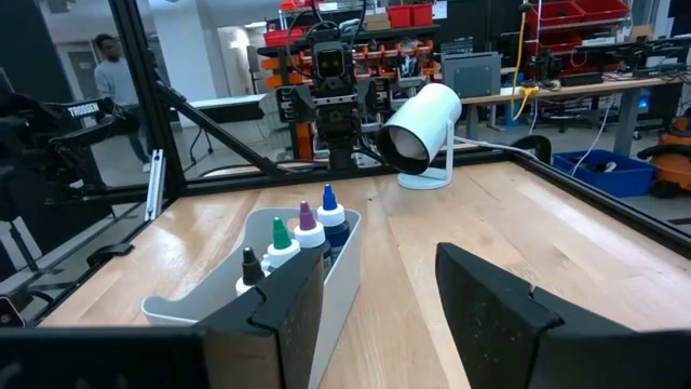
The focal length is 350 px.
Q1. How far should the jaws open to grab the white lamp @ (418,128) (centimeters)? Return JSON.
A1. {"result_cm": 11.9}

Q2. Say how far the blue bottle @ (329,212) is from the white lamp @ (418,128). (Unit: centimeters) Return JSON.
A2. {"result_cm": 27.8}

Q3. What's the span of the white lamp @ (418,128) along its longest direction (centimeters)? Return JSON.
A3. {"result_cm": 17.7}

